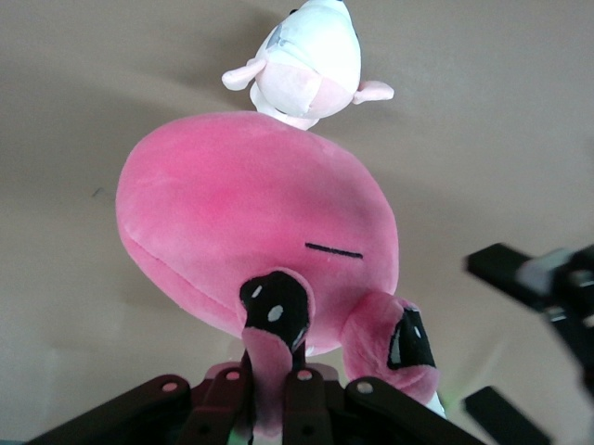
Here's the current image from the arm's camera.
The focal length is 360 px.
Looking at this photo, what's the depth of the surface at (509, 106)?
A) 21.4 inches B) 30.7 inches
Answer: A) 21.4 inches
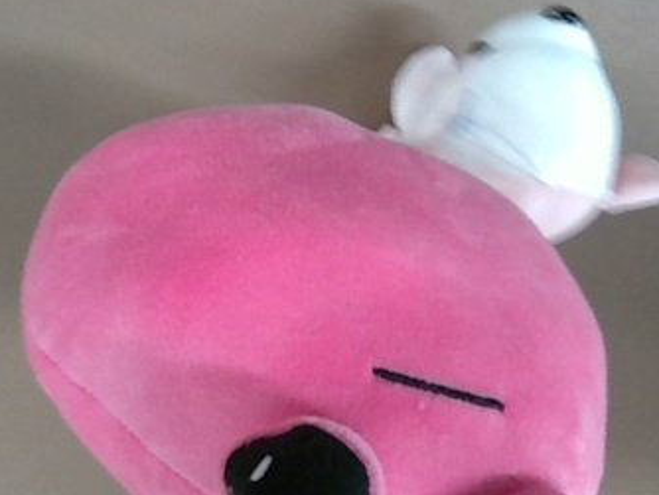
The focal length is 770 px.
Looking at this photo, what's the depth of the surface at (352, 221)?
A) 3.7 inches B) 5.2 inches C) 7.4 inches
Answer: C) 7.4 inches
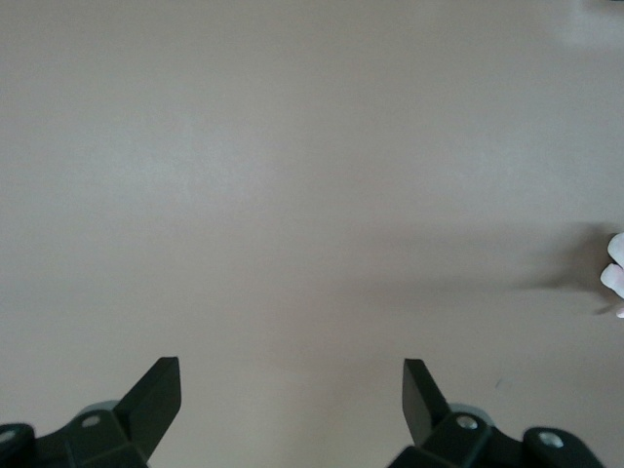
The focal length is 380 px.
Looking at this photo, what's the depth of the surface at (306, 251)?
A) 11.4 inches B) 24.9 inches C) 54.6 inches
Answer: B) 24.9 inches
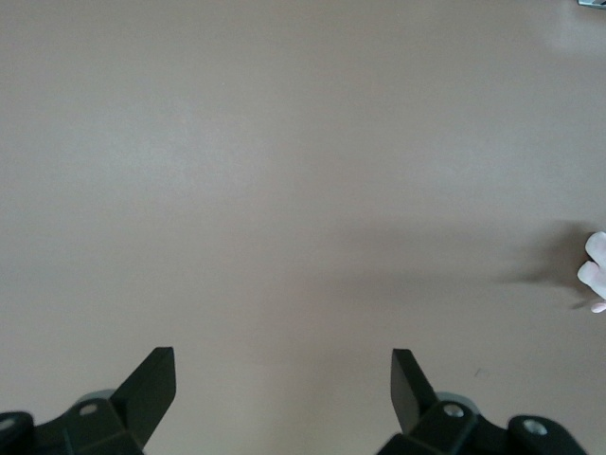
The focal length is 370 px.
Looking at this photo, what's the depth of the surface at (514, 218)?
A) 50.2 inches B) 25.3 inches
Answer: B) 25.3 inches
